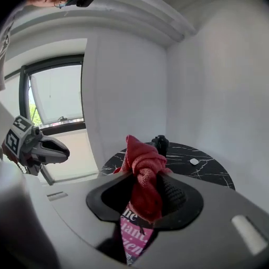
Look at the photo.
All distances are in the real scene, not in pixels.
Input: how far away is the spot at column 207, row 69 from the spot at column 181, row 134
Output: 84 centimetres.
Input: Quick one: depth of the spot at column 166, row 134?
Output: 122 centimetres.
Input: I want to know how far the cloth near column 144, row 163 is from the camera.
Output: 10 centimetres.
Input: Are the camera and the spot at column 125, row 114 more than 40 centimetres apart? True or false?
Output: True.
Input: Work out how far the spot at column 181, row 134 is from the camera's viewpoint.
Output: 96 centimetres.
Input: Verify: the spot at column 102, row 94 has smaller depth from the camera than the spot at column 111, row 143. True or false?
Output: True.
